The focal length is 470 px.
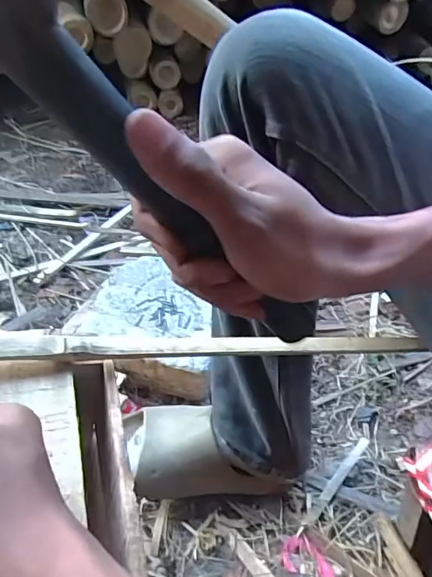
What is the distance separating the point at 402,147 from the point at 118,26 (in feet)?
3.08

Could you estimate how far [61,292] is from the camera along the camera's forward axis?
0.82 metres

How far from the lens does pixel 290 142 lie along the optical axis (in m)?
0.34

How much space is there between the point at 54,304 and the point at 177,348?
52.6cm

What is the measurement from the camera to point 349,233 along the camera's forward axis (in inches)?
9.12

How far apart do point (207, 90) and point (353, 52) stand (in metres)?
0.11

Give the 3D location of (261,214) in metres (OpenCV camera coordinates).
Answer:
(0.020, -0.031, 0.201)

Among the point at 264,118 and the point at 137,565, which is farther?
the point at 264,118

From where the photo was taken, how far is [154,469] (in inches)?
21.27

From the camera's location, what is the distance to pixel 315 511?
590mm

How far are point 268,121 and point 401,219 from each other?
0.452ft

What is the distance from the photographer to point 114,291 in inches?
27.85

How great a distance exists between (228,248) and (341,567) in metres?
0.51

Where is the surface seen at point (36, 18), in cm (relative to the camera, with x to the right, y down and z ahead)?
(-5.9, -8.9, 15.9)

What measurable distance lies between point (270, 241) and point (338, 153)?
0.546 feet

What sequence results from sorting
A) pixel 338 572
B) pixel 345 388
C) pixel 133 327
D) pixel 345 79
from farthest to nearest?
pixel 345 388 > pixel 133 327 > pixel 338 572 > pixel 345 79

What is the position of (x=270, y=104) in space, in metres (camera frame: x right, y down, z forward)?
(0.040, -0.131, 0.336)

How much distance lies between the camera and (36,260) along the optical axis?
2.864 ft

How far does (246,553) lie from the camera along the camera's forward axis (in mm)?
545

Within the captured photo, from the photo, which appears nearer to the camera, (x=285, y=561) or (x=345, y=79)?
(x=345, y=79)

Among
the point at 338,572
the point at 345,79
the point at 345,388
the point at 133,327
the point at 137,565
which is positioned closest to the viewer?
the point at 137,565

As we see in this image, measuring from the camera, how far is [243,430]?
1.765 feet

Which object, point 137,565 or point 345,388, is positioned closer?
point 137,565
